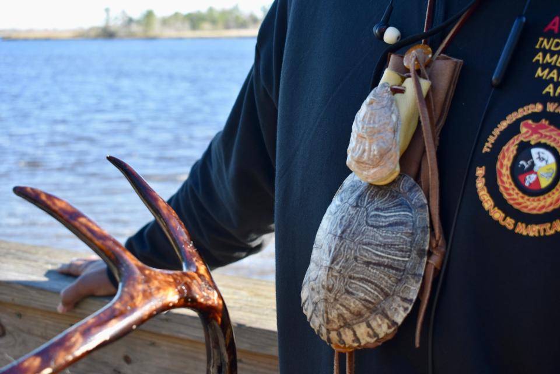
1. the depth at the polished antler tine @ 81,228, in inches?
That's 30.5 inches.
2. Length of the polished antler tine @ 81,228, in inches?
My estimate is 3.9 inches.
